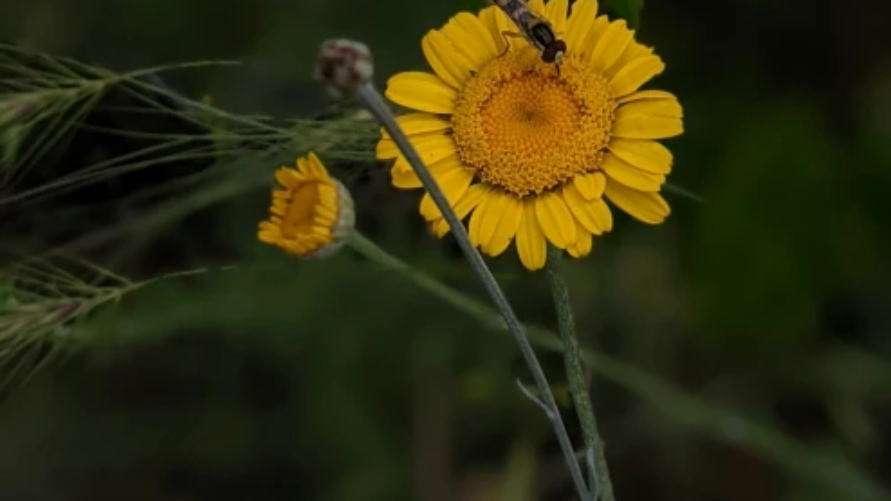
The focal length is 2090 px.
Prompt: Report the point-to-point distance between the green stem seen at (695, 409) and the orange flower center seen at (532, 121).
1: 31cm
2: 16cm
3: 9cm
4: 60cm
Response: 3

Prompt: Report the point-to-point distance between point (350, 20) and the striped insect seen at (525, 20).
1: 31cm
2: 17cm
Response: 2

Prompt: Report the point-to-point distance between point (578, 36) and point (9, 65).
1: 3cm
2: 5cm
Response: 2

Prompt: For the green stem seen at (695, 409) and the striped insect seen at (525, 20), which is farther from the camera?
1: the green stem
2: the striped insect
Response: 1

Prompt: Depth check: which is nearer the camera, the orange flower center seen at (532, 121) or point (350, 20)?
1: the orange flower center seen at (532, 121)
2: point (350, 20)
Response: 1

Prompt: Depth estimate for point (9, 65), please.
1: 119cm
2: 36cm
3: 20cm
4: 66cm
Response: 3

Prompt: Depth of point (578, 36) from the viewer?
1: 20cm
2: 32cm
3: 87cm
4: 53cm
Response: 1

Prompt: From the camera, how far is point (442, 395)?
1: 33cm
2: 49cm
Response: 1

